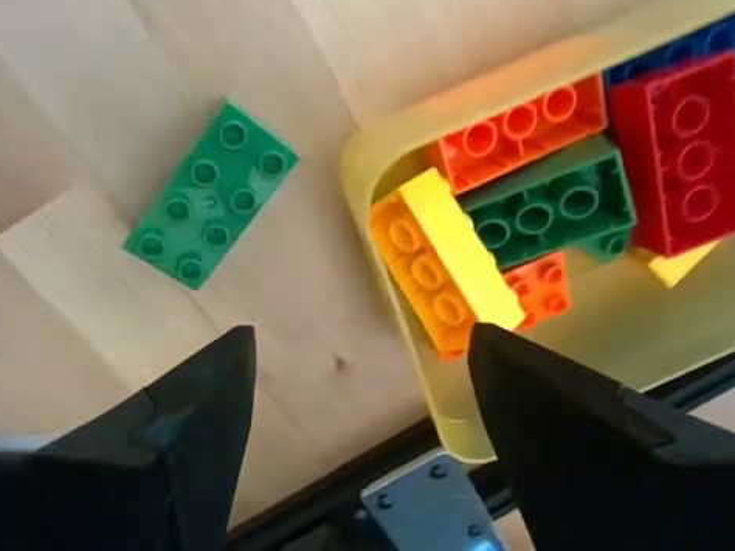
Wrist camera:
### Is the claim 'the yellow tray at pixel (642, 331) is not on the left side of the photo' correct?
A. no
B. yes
B.

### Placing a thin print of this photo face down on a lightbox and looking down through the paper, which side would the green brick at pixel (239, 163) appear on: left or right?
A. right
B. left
A.

